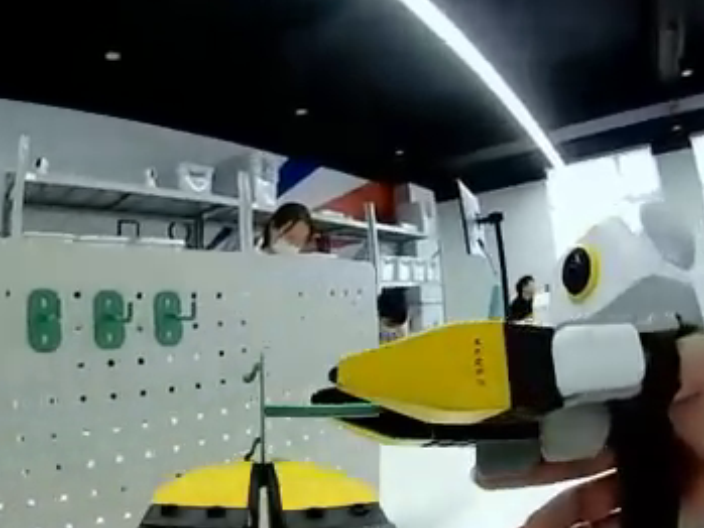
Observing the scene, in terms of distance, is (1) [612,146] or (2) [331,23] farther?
(1) [612,146]

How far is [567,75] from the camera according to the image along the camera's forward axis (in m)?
3.45

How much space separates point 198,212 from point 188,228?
26.7 centimetres

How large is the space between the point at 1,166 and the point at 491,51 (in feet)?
12.08

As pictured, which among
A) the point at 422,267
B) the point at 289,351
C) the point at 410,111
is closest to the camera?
the point at 289,351

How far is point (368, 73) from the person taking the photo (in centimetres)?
307.3

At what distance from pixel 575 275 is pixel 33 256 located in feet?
1.08

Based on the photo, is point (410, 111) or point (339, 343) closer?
point (339, 343)

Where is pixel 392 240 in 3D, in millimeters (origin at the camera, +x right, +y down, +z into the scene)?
(459, -258, 4808)

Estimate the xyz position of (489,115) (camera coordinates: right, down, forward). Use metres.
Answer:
(1.470, -1.483, 4.065)

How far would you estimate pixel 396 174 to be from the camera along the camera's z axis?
202.66 inches

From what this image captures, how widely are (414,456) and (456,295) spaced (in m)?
4.89

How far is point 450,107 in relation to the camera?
12.479 ft

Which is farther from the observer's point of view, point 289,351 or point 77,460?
point 289,351

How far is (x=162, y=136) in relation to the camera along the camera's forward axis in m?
3.01

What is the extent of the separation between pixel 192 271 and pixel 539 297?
160.48 inches

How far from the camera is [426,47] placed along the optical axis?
2878mm

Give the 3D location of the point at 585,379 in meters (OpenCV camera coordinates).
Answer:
(0.072, 0.034, 0.111)

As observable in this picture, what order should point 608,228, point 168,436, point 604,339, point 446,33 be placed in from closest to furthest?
point 604,339 < point 608,228 < point 168,436 < point 446,33

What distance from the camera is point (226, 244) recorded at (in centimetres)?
314.1

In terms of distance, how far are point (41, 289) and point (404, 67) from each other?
10.891ft

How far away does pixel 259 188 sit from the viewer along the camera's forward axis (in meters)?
3.06

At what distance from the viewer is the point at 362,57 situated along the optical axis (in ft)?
9.40
